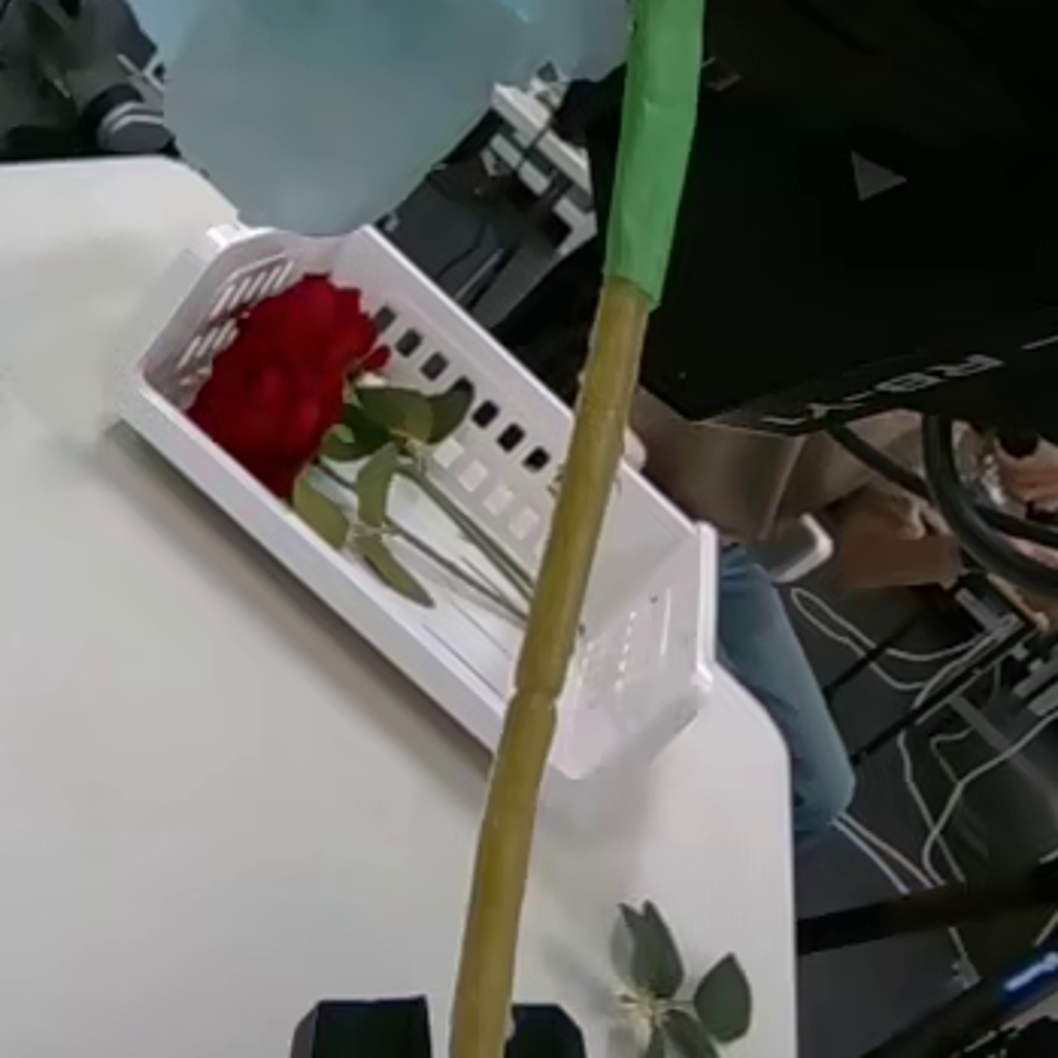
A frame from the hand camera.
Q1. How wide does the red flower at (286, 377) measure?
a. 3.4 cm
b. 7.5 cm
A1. b

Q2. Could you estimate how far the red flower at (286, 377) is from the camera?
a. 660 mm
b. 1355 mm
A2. a

